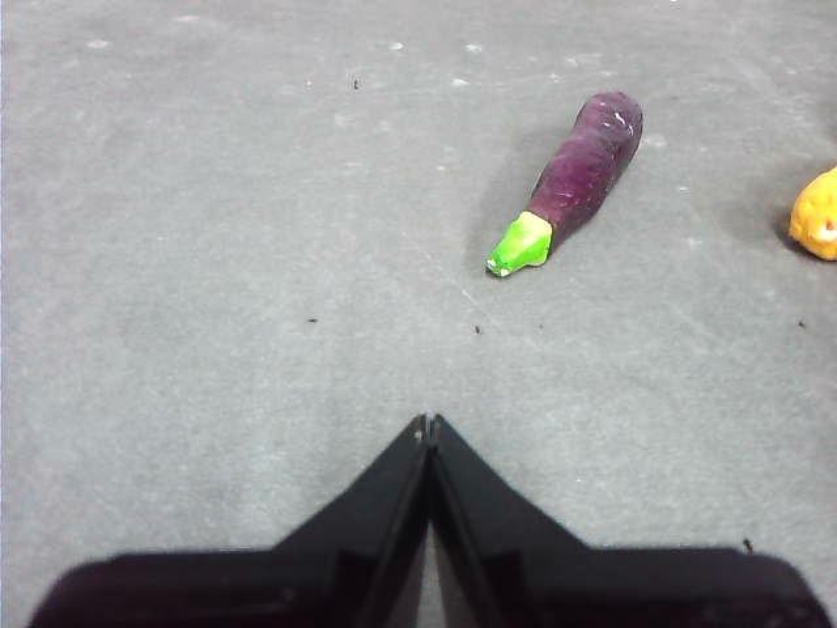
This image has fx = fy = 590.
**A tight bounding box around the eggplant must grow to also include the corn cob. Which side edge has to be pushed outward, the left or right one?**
right

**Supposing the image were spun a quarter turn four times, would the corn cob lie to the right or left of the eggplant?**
right

